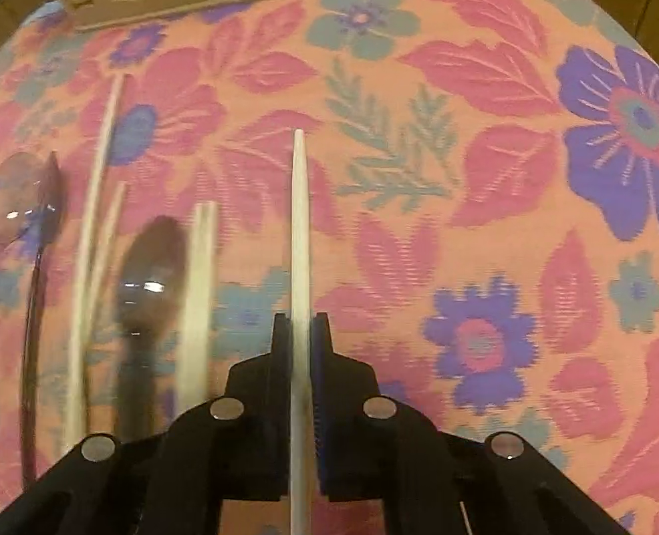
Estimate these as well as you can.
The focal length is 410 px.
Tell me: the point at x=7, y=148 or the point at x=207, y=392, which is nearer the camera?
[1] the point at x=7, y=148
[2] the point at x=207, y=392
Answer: [2]
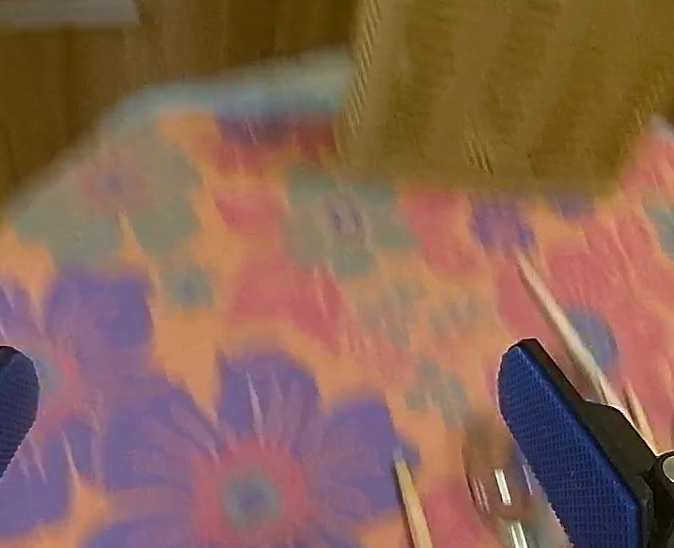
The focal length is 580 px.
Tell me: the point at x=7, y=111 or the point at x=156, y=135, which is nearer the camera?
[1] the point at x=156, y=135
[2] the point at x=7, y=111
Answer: [1]
